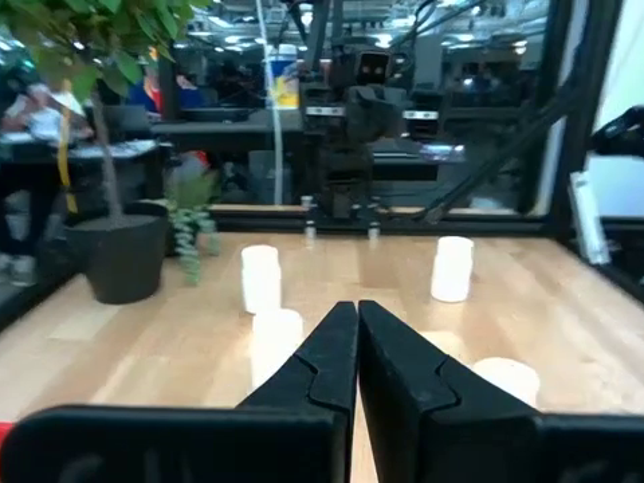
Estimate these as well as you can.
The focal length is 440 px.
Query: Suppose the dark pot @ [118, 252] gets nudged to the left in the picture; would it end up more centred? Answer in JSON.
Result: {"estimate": "no"}
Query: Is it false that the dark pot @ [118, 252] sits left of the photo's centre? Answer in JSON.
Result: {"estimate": "no"}
